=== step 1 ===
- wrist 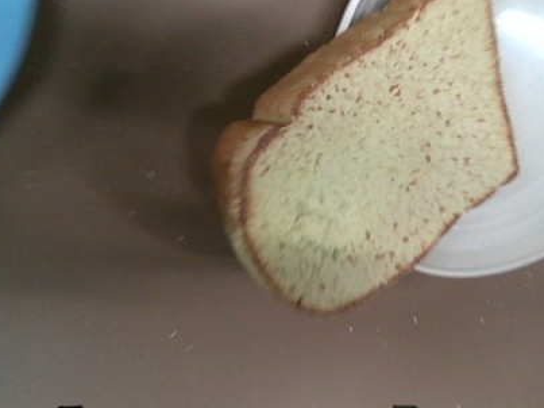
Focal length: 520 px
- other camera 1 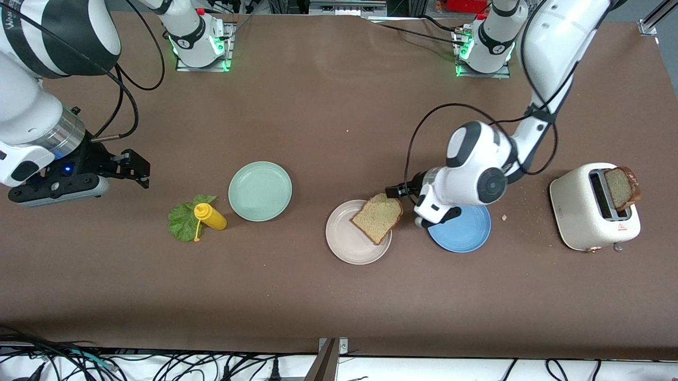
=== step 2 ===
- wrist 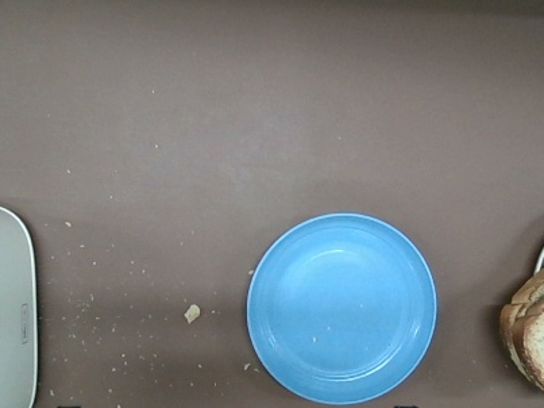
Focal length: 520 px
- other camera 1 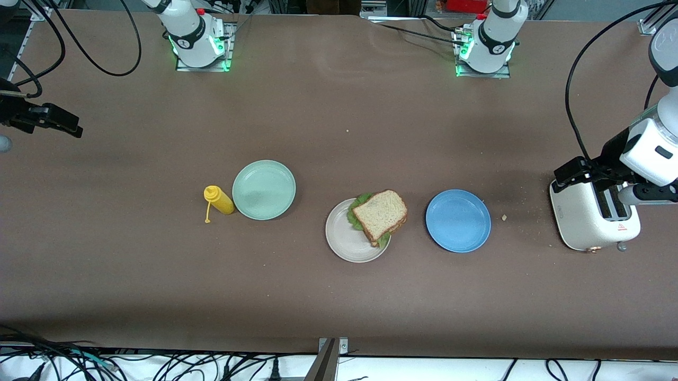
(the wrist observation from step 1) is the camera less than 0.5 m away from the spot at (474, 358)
Yes
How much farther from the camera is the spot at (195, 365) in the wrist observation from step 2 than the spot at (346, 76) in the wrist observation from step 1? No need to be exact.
0.36 m
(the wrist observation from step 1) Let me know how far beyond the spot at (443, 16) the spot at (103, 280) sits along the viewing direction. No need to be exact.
About 0.06 m
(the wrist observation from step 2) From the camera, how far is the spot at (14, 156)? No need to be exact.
About 0.53 m
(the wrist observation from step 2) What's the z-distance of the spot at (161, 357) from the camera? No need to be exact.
About 0.54 m
